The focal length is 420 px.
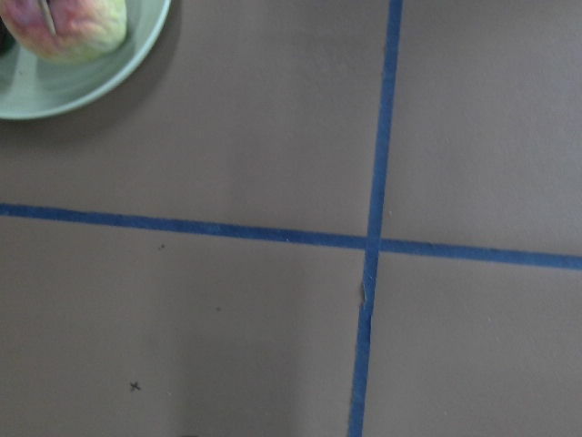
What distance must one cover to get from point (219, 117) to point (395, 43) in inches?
5.81

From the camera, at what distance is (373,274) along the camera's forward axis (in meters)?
0.312

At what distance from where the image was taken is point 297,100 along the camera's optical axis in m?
0.326

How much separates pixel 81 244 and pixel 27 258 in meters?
0.045

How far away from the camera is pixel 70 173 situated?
33.5 cm

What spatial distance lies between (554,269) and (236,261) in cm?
23.2

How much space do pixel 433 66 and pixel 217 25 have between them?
6.77 inches

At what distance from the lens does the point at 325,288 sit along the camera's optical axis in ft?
1.031

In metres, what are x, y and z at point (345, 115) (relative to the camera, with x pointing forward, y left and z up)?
(0.322, -0.041, 0.078)

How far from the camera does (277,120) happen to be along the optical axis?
32.6cm

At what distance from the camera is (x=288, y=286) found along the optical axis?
31.6 cm

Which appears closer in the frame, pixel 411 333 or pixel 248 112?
pixel 411 333

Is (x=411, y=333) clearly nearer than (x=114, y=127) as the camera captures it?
Yes

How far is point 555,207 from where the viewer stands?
30.6 cm

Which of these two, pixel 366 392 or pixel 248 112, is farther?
pixel 248 112

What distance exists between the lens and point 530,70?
0.315 metres

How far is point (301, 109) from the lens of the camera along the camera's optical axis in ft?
1.068

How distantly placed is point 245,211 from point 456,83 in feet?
0.615

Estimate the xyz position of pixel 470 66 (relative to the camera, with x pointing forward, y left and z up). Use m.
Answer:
(0.319, -0.135, 0.114)

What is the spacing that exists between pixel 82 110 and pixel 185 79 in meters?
0.088

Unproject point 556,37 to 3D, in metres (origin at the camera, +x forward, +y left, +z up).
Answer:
(0.316, -0.199, 0.135)
